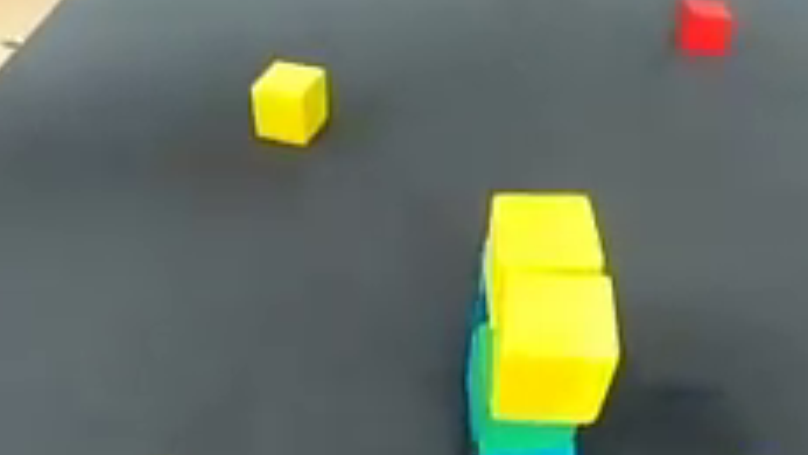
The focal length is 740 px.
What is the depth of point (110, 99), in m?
0.406
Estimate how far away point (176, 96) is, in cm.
41.2
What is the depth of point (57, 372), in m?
0.264
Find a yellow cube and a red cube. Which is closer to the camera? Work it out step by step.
Yellow cube: at (554, 369), depth ~ 18.8 cm
Red cube: at (704, 19), depth ~ 47.2 cm
Compare the depths: 18.8 < 47.2
Answer: yellow cube
